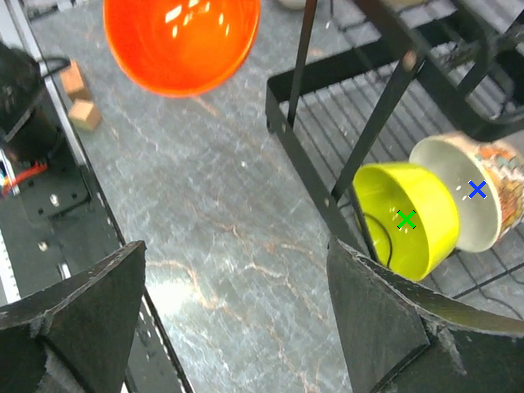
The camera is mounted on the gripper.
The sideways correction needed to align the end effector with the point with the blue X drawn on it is 19.7 cm right.
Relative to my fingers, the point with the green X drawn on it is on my right.
